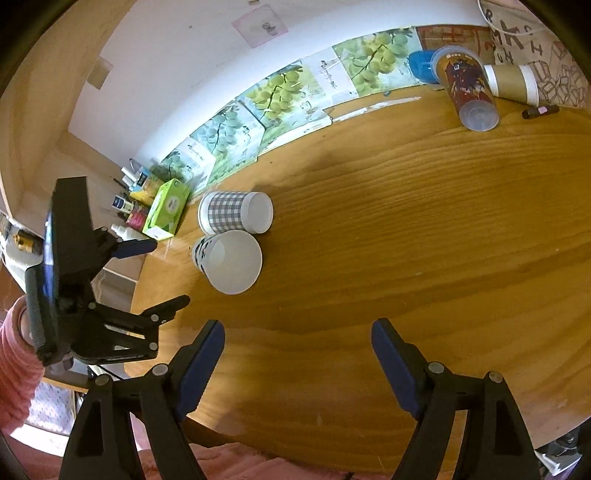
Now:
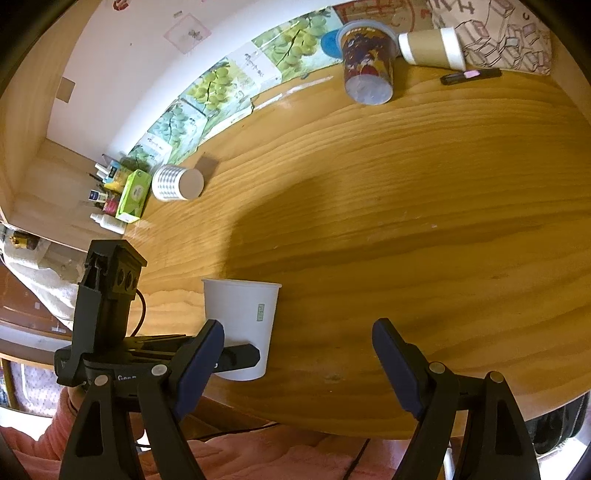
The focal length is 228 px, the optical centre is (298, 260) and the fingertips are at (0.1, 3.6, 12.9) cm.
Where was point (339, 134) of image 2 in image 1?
[444, 158]
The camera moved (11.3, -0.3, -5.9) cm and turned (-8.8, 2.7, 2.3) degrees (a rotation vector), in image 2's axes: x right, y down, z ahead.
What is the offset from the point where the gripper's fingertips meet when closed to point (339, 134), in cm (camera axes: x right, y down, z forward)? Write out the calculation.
Same point in image 1: (444, 158)
Lens distortion: too large to triangulate
Depth: about 23.7 cm
Right of the camera: about 4.8 cm
Down from the camera: about -14.9 cm
From the fingertips = (right, down, depth) - fingertips = (4.8, -14.9, 23.7) - (0.1, 3.6, 12.9) = (4.7, -18.5, 10.8) cm
Between the fingers? no
